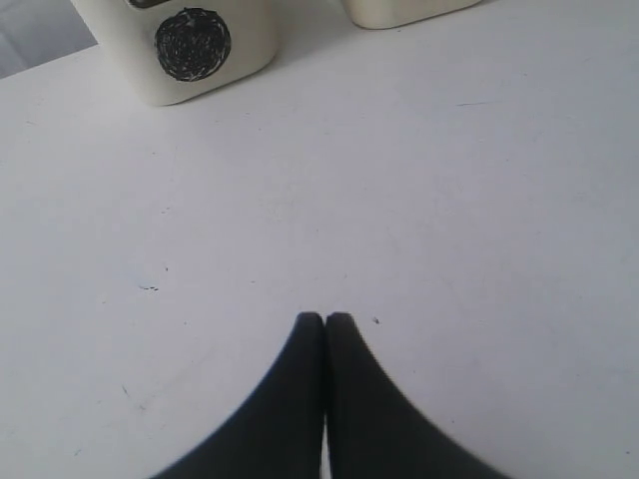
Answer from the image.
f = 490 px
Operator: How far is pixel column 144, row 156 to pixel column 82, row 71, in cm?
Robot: 23.4
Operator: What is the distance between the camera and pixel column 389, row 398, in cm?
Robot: 8.0
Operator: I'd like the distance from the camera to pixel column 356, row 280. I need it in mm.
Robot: 287
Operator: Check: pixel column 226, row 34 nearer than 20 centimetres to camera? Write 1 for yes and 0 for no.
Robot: 0
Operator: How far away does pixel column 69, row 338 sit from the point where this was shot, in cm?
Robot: 30.3
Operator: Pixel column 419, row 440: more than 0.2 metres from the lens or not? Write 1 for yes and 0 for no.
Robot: 0
